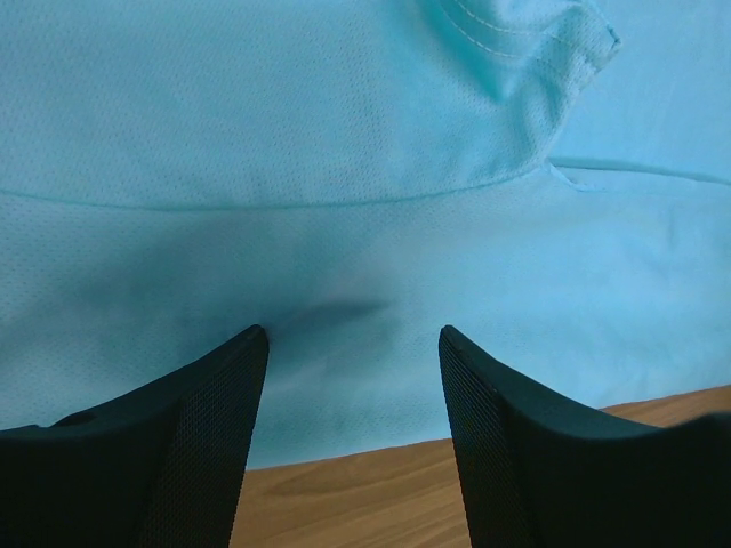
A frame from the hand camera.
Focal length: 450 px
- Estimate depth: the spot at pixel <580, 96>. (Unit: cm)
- approx. 16.5 centimetres
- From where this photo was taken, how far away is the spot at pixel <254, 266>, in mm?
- approx. 141 millimetres
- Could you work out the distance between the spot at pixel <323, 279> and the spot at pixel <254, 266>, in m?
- approx. 0.023 metres
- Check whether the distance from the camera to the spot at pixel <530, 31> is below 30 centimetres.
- yes
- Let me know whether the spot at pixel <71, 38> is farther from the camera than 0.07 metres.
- yes
